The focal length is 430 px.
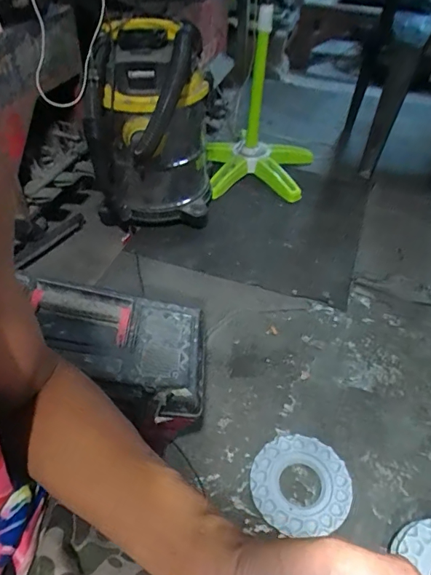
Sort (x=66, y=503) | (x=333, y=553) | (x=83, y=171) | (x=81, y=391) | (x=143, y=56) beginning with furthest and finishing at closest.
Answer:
(x=83, y=171) → (x=143, y=56) → (x=81, y=391) → (x=66, y=503) → (x=333, y=553)

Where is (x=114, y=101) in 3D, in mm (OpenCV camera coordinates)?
(-237, -438, 1001)

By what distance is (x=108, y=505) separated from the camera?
0.300m

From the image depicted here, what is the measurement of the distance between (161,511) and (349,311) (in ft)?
2.718

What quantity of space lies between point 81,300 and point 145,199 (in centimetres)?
58.9

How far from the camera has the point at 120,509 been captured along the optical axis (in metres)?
0.294

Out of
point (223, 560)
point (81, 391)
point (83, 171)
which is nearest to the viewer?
point (223, 560)

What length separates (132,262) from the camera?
1.136 meters

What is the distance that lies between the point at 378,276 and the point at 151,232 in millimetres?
626

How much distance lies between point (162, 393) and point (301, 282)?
22.06 inches

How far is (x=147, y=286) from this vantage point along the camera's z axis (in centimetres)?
109.0

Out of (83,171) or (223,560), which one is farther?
(83,171)

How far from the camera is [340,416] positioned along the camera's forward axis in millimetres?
821

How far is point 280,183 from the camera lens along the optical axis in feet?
4.593

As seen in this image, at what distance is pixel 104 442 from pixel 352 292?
0.865 meters

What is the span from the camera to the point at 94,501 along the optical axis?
0.997 feet

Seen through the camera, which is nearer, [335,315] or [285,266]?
[335,315]

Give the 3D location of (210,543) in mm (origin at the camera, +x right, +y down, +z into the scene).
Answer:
(-3, 154, 256)

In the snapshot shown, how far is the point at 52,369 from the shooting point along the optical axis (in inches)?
14.83

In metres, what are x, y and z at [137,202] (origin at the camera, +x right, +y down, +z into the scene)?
(-0.222, -0.240, 1.205)

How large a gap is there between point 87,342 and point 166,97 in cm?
56.9

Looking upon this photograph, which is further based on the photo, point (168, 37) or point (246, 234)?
point (246, 234)

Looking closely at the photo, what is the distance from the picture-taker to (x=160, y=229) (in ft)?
3.997
